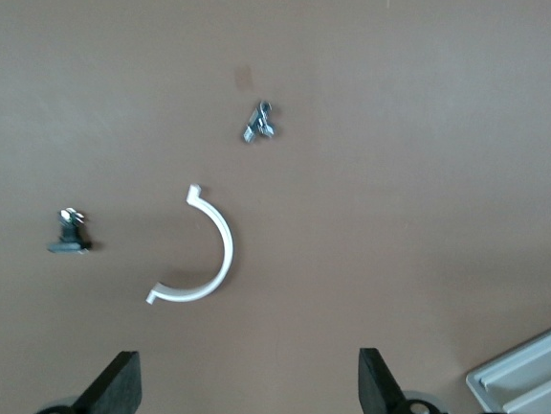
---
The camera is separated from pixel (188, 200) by 54.3 cm.
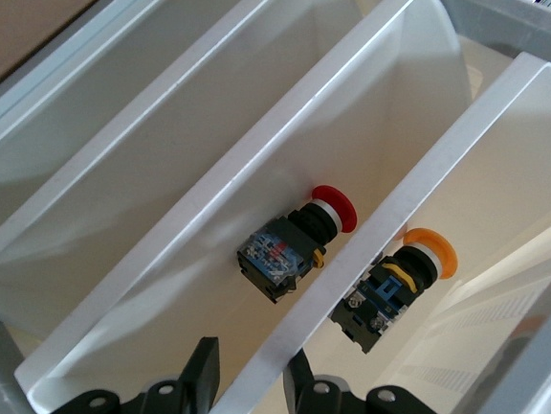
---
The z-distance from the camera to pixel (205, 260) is 18.7 cm.
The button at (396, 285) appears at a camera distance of 19.9 cm.
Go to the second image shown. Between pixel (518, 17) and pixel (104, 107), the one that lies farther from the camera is pixel (104, 107).
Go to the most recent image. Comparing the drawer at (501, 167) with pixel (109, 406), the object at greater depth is the drawer at (501, 167).
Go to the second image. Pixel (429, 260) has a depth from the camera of 21.3 cm.
